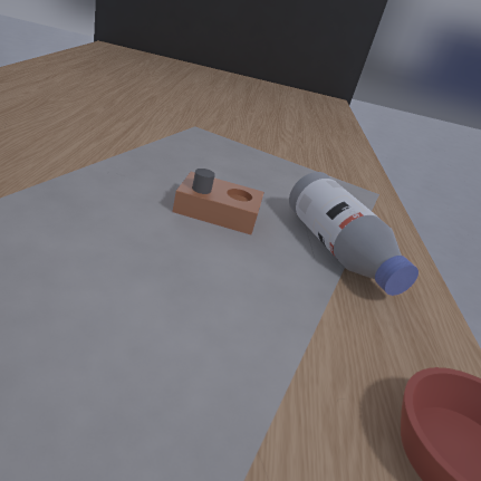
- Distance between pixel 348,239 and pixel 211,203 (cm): 12.4cm
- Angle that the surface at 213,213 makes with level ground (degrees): 90 deg
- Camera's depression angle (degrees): 31 deg
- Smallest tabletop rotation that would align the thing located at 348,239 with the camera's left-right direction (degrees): 68 deg
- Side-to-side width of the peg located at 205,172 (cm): 1.9cm
